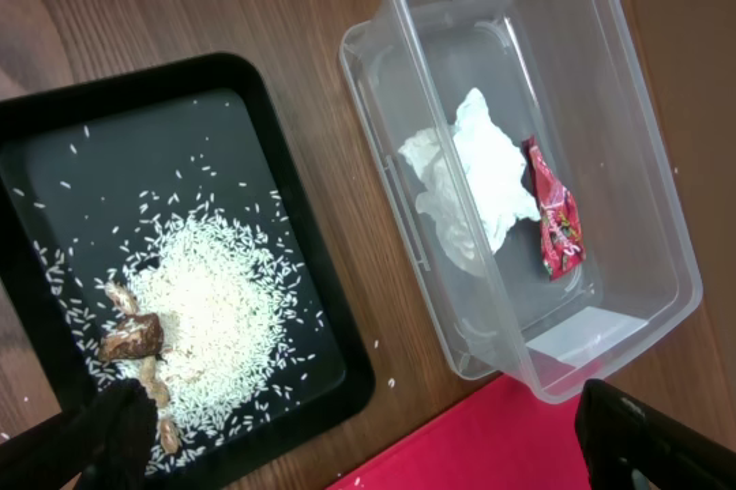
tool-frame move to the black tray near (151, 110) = left 153 millimetres; up 21 millimetres; forward 254 millimetres
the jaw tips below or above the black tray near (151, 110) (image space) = below
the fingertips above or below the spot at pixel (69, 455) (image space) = above
